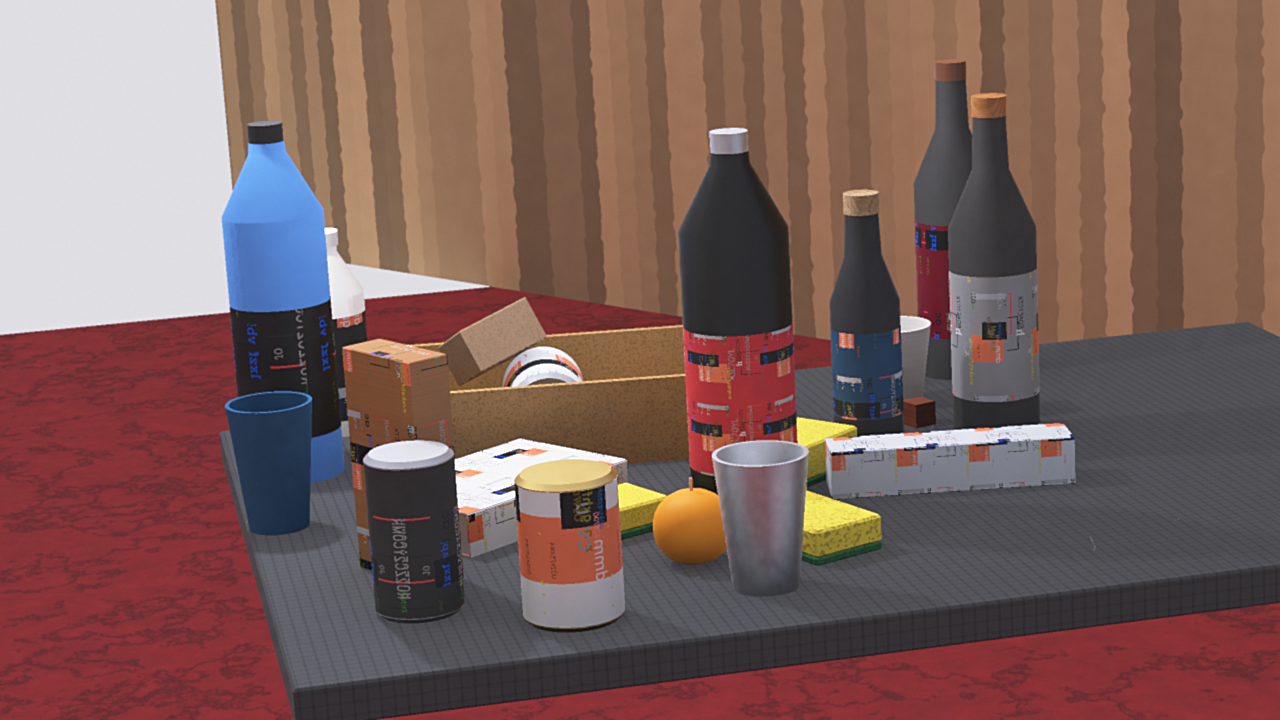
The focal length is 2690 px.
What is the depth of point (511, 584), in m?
2.03
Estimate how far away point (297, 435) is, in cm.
217.7
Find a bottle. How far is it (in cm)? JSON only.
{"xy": [282, 290], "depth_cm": 229.9}
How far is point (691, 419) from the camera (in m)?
2.16
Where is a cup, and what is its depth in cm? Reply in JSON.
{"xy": [273, 459], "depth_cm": 217.3}
